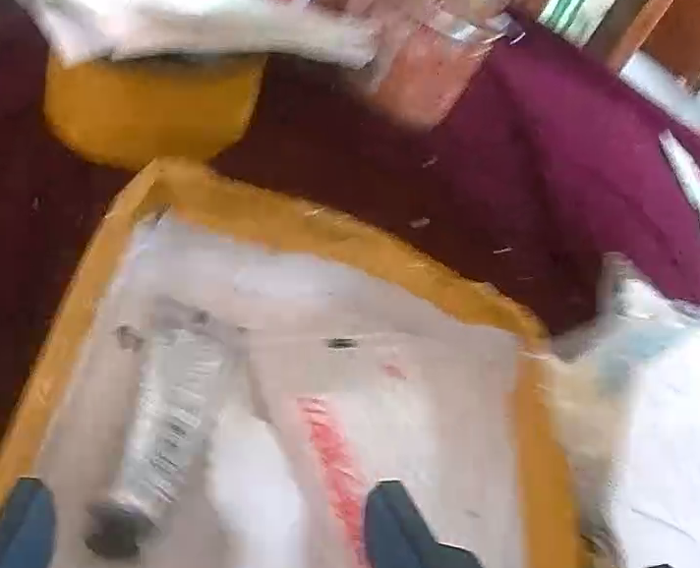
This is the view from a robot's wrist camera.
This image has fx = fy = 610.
Report the depth value at the spot at x=645, y=138. No need to be exact. Say it as you would aloud. -> sixty-six centimetres
Report the depth value at the smaller yellow box at x=150, y=106. No need to be exact. Say it as you would aloud. -> twenty-six centimetres
Report the depth value at the silver tube at x=170, y=430. No need to be exact. Say it as you would aloud. -> eighteen centimetres
Report the depth value at the shallow yellow box at x=42, y=401. No need to be exact. Say it as you would aloud. -> fourteen centimetres
Report the depth value at the spot at x=285, y=230. No need to be exact. Say it as you would aloud. -> twenty-four centimetres
Report the depth value at the spot at x=650, y=76. No need to be exact. Say it as you would aloud. -> three hundred eighty-one centimetres
Does the spot at x=145, y=97 fall at a range of less than 42 centimetres from the camera? -> yep
